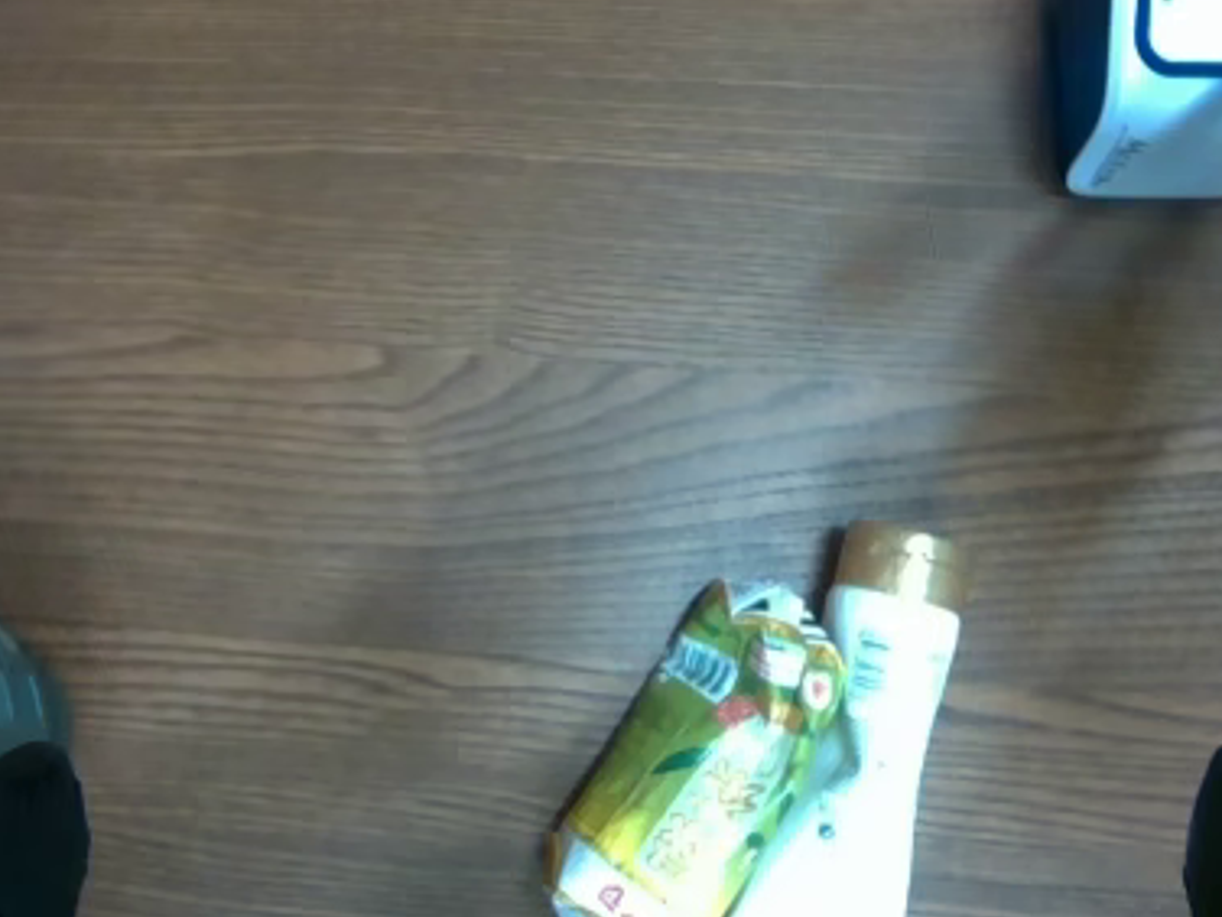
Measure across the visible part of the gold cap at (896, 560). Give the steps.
Physical size ≈ 4.5 cm
Opposite edges: (844, 549), (967, 577)
Apparent size = √((967 − 844)² + (577 − 549)²) = 126 px
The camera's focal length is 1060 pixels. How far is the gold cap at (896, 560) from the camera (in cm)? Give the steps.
Distance from the camera = focal length × physical size ÷ apparent size = 1060 × 4.5 ÷ 126 = 37.9 cm
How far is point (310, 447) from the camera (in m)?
0.431
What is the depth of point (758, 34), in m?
0.474
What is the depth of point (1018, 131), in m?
0.466
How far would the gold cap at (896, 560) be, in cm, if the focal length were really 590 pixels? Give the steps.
Distance from the camera = focal length × physical size ÷ apparent size = 590 × 4.5 ÷ 126 = 21.1 cm
